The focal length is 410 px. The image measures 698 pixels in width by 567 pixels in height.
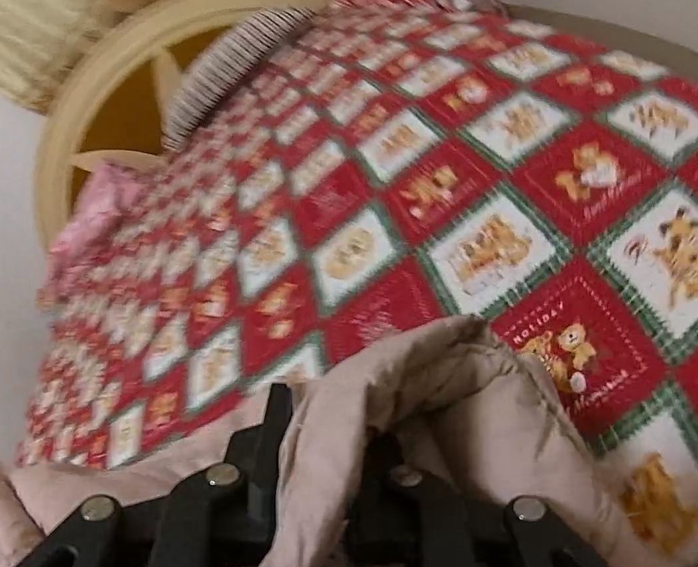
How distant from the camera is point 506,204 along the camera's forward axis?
275 millimetres

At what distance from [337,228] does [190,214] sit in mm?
448

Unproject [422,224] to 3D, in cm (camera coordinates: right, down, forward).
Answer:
(5.9, -4.7, 32.0)

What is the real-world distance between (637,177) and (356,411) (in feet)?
0.82

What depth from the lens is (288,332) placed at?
358 millimetres

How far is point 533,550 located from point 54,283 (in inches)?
68.11

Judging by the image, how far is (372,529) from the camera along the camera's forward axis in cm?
6.9

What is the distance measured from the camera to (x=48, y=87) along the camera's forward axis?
1240 mm

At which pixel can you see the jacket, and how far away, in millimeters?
(453,393), 103 millimeters

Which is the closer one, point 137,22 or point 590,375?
point 590,375

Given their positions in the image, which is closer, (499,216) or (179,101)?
(499,216)

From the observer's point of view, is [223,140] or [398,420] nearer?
[398,420]

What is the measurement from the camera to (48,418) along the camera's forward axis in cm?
76.3

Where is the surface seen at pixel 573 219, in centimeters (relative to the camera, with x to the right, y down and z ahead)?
(14.5, -4.1, 23.1)

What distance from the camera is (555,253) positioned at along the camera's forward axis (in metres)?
0.23

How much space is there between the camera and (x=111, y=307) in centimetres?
78.4

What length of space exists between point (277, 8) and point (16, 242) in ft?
5.60

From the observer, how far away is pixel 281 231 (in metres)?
0.46
